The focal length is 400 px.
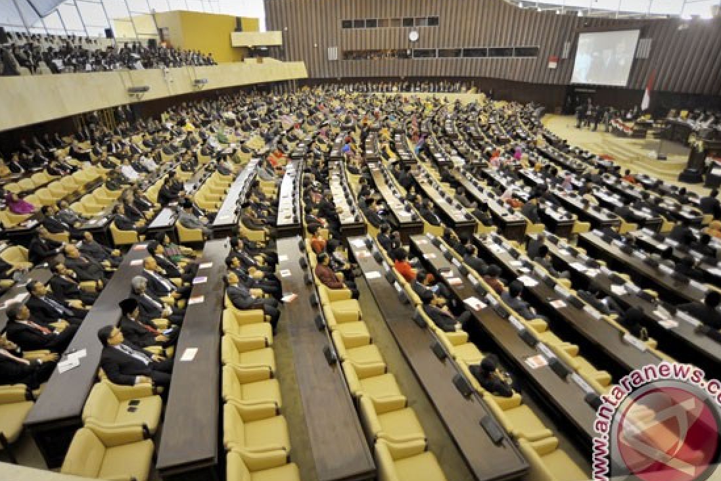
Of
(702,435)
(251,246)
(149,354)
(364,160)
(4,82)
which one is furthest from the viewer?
(364,160)

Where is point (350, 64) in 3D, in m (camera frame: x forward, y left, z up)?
(32.60, 0.83, 14.20)

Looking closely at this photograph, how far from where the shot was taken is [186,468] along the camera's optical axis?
3133mm

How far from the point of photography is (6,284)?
19.6 feet

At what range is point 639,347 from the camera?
15.3 feet

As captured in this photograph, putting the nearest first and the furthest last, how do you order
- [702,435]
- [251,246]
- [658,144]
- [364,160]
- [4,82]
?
[702,435]
[251,246]
[4,82]
[364,160]
[658,144]

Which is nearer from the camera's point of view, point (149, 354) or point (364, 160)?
point (149, 354)

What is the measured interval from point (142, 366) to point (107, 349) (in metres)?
0.40

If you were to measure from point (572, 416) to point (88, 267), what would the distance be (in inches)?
277

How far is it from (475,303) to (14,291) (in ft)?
21.8

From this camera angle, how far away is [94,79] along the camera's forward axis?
1284 cm

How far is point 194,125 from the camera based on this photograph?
1927cm

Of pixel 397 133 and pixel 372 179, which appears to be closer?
pixel 372 179

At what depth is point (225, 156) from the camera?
14.3 metres

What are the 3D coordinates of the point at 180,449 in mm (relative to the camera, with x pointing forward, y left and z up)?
(3211, 1478, -1716)

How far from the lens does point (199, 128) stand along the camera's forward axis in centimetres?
1898

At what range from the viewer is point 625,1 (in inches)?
840

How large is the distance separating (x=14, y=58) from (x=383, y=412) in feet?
42.2

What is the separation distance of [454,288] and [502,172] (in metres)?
7.98

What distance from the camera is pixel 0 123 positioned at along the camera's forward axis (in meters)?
9.17

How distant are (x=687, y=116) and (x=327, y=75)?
24.0 m

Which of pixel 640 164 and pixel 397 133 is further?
pixel 397 133

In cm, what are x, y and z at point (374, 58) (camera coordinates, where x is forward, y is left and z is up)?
(3219, -112, 1451)
